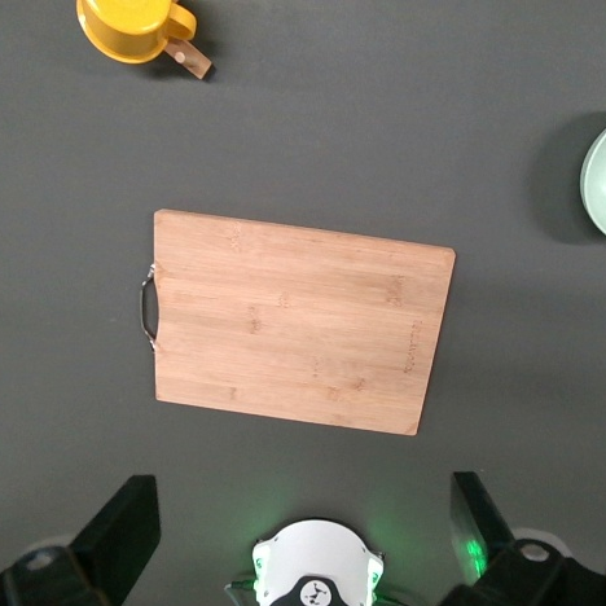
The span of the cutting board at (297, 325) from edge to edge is 32.6 centimeters.
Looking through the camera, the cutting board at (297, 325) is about 58.3 centimeters away.
